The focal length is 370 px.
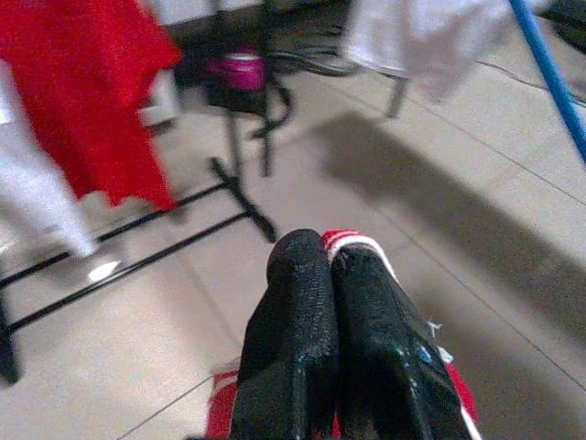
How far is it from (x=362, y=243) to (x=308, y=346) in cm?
3.1

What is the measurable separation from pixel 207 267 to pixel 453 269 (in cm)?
59.0

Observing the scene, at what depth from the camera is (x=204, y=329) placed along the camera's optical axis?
78.2 cm

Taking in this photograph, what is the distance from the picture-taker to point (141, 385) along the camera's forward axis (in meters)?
0.710

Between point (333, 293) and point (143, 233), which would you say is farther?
point (143, 233)

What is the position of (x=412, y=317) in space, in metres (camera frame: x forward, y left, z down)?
(0.066, -0.021, 0.017)

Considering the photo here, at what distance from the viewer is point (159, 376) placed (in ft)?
2.365

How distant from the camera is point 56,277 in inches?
32.69

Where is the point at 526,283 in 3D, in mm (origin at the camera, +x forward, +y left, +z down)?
(889, -557, 152)

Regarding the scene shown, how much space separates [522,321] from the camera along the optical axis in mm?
835

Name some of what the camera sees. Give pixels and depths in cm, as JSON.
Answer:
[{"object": "striped collar", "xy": [344, 241], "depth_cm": 8.3}]

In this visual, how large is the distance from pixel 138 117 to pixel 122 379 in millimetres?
494

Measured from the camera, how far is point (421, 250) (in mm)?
929

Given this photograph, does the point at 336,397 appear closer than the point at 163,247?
Yes

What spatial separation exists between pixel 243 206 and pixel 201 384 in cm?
42.8

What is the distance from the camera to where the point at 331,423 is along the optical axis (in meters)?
0.062

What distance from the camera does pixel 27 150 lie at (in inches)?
20.59

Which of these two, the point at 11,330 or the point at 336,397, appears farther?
the point at 11,330
